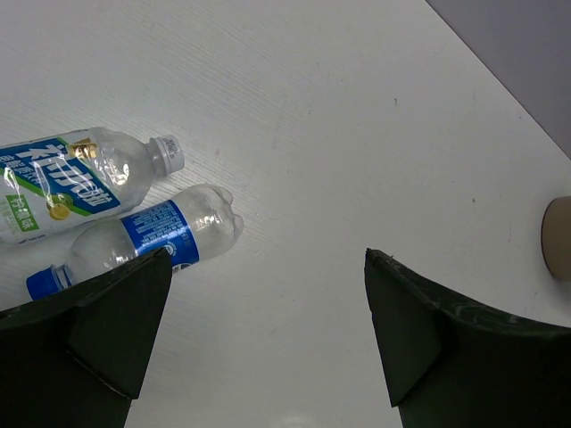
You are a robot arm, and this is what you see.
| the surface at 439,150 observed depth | 49.5cm |
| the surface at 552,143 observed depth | 64.9cm |
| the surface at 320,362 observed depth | 38.7cm |
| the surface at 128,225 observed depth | 25.5cm |
